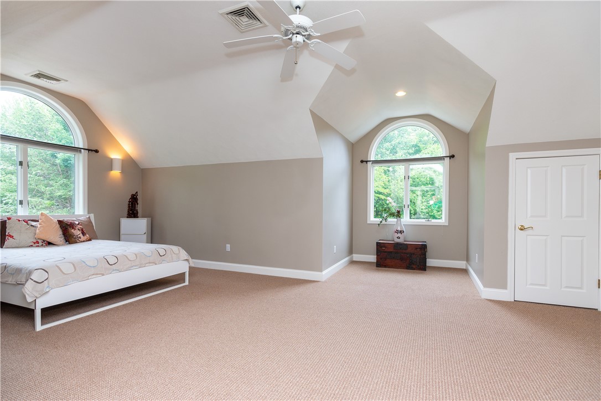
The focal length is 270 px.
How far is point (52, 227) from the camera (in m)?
3.867
